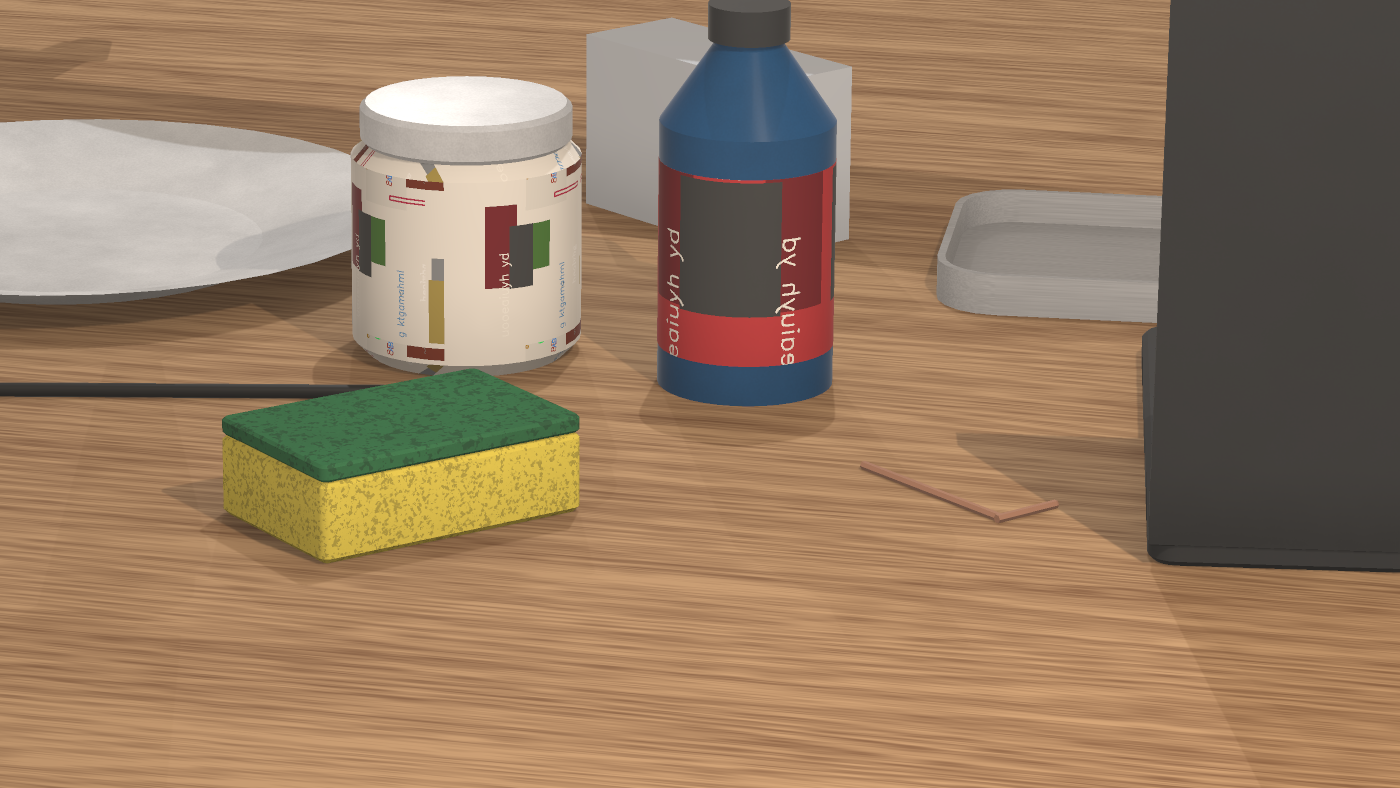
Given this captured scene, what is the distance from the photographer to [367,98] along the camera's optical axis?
204.3cm

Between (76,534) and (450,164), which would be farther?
(450,164)

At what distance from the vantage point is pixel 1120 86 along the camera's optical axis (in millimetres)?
2465

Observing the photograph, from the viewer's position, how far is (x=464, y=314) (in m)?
2.021

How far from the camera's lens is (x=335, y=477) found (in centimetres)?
182.3

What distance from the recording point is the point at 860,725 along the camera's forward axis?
1692 millimetres

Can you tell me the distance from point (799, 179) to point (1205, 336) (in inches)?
9.37

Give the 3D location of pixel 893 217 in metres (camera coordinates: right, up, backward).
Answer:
(0.079, 0.072, -2.251)

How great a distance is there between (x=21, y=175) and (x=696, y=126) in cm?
40.2

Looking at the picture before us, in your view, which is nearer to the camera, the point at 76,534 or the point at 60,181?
the point at 76,534

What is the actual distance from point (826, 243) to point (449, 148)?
14.1cm

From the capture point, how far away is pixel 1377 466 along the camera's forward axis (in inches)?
71.37

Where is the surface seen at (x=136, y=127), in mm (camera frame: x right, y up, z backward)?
(-236, 112, -2307)

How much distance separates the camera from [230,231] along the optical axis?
220.6 centimetres

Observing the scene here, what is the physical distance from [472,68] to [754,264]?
1.711 feet

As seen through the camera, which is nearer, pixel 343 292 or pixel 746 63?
pixel 746 63

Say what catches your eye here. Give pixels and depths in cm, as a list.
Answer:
- sponge (400,464): 183.7 cm
- jar (466,226): 201.1 cm

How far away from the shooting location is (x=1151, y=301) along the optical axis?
2.108 meters
